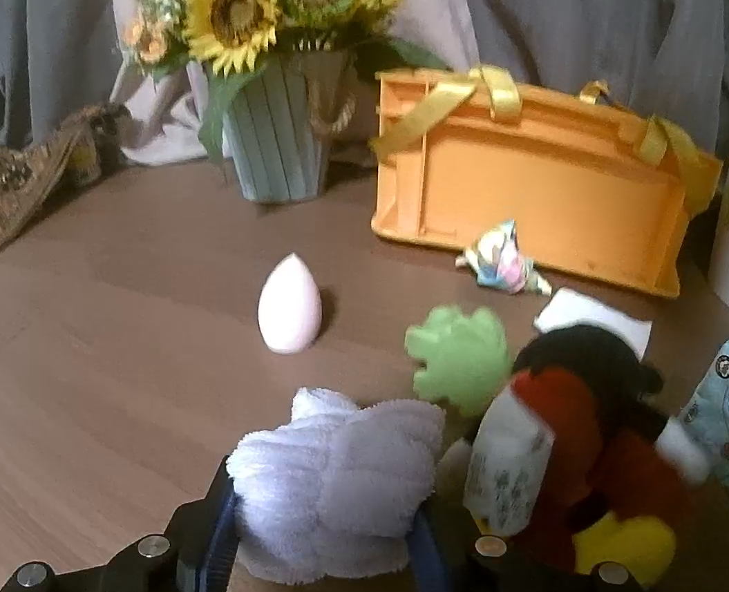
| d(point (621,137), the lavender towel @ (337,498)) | 12.2 inches |
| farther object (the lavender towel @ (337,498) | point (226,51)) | point (226,51) |
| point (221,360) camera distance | 9.3 inches |
